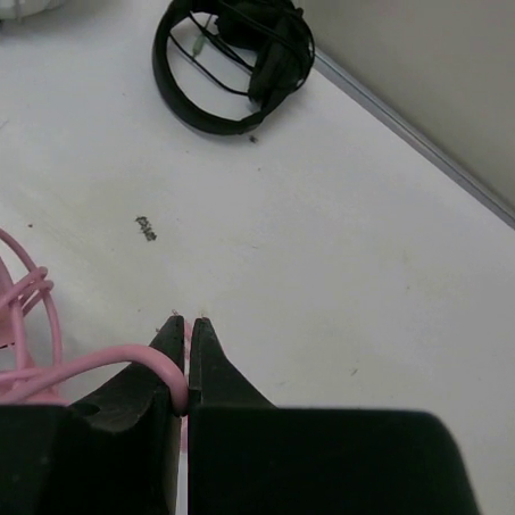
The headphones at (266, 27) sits 41.9 centimeters from the gripper's fingertips.
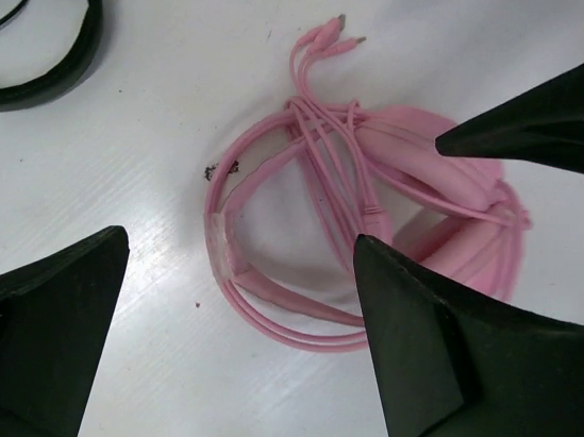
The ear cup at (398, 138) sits 15.6 centimeters from the gripper's fingertips.
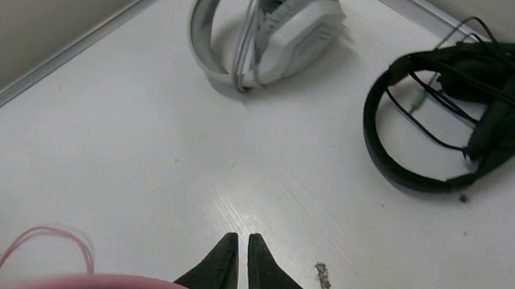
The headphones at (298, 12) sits 34.1 centimeters from the gripper's fingertips.
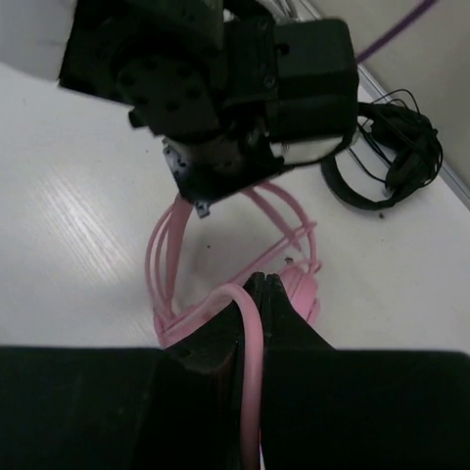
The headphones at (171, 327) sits 31.3 centimeters from the gripper's fingertips.
